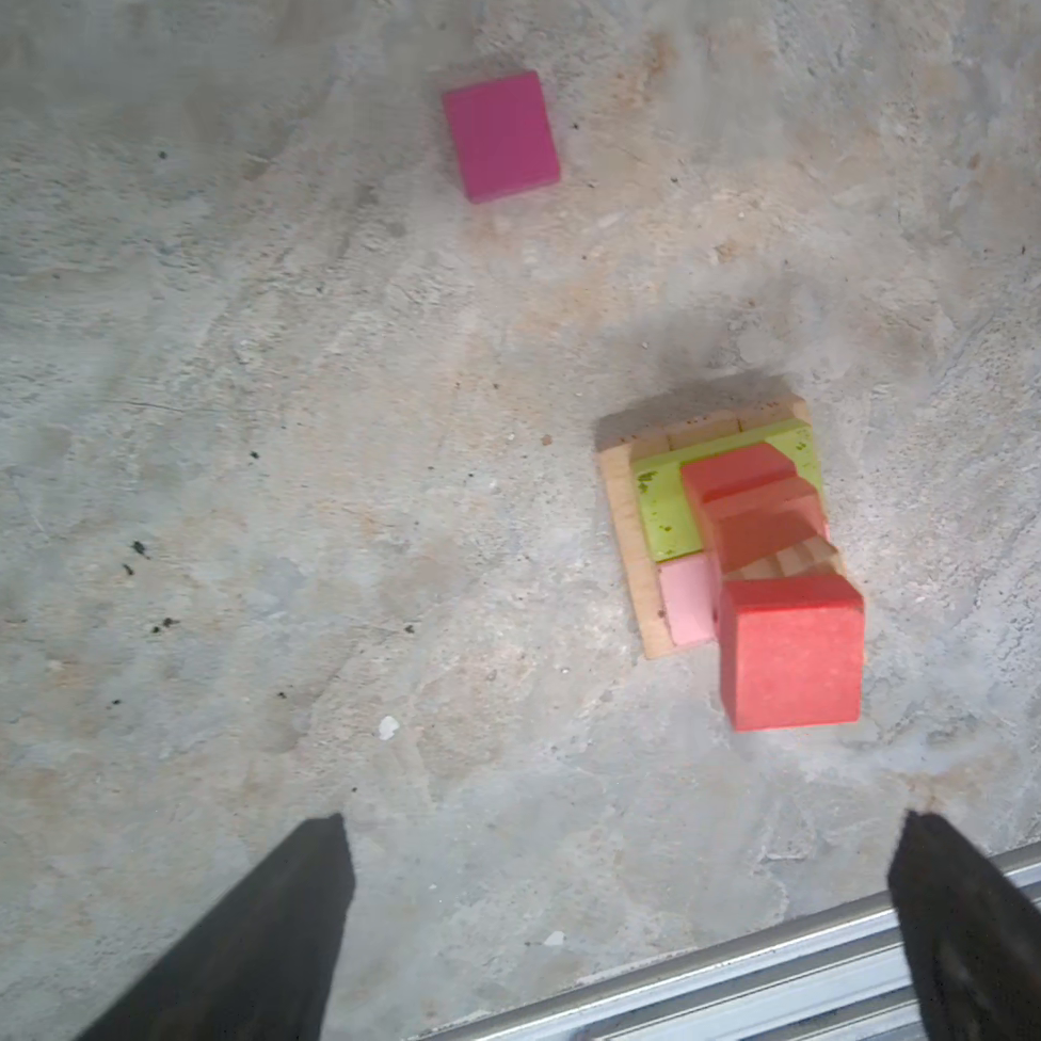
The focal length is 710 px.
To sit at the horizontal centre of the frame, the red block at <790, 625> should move left.
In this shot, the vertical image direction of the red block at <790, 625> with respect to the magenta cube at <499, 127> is down.
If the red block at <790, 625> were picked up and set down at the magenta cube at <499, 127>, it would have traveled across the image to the left.
